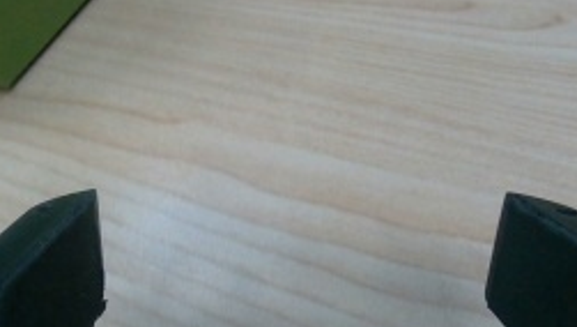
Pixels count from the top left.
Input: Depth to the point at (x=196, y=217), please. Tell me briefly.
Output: That's 14.6 centimeters.
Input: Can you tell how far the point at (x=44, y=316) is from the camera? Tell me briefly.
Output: The camera is 6.8 centimeters from the point at (x=44, y=316).
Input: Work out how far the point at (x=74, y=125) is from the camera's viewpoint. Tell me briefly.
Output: Roughly 16.9 centimeters.
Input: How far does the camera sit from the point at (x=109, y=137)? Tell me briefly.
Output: About 16.6 centimeters.
